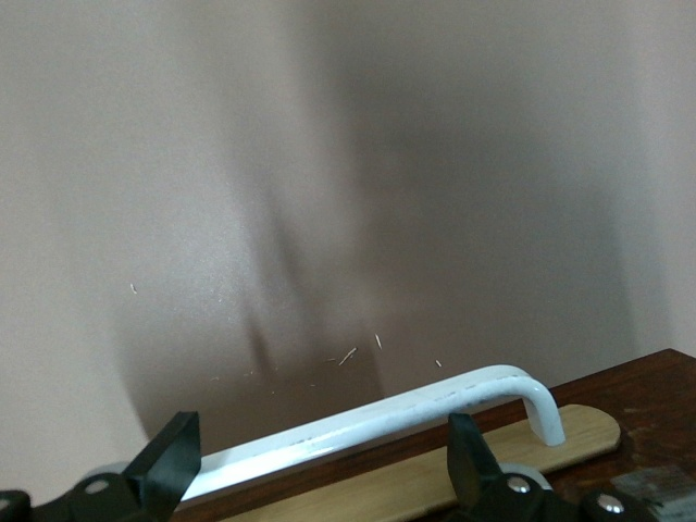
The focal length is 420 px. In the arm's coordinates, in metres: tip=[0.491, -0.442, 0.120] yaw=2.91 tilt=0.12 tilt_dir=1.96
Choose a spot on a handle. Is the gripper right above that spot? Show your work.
Handle: pixel (225, 468)
Going straight down, the gripper lands at: (324, 425)
Gap right in the image ≈ -0.035 m
Gap up in the image ≈ -0.004 m
Image right, in the arm's axes = (cos(yaw), sin(yaw)) = (cos(2.91), sin(2.91)) = (-0.973, 0.230)
Image up, in the arm's axes = (-sin(yaw), cos(yaw)) = (-0.230, -0.973)
Move = gap right * image right + gap up * image up = -0.035 * (-0.973, 0.230) + (-0.004) * (-0.230, -0.973) = (0.035, -0.004) m
Goal = tip + move = (0.491, -0.442) + (0.035, -0.004) = (0.526, -0.446) m
Distance to move = sqrt(0.035^2 + (-0.004)^2) = 0.035 m
Lined up (within 0.02 m)? 0.035 >= 0.02, so no
